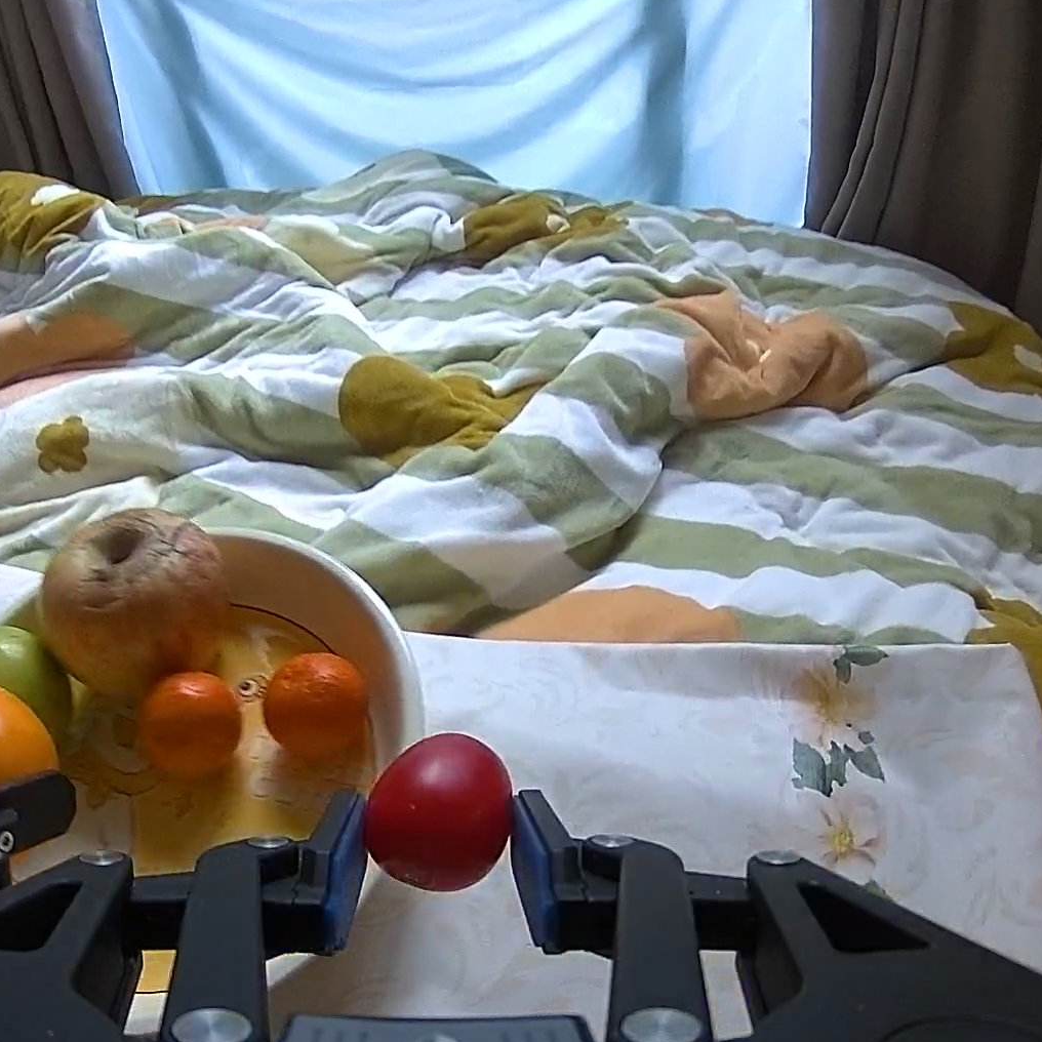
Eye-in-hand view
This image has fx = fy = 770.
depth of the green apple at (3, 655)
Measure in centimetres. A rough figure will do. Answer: 24 cm
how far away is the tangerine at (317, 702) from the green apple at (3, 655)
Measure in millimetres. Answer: 117 mm
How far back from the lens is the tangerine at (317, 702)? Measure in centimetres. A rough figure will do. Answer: 24 cm
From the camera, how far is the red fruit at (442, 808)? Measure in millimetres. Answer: 132 mm
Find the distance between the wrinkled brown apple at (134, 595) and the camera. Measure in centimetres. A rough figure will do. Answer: 24 cm
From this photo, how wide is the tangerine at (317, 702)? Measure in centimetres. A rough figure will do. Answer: 3 cm
